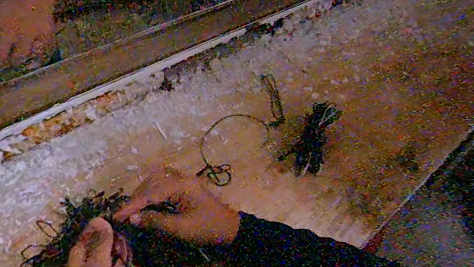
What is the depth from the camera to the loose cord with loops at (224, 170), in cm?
62.5
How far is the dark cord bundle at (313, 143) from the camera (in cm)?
57.8
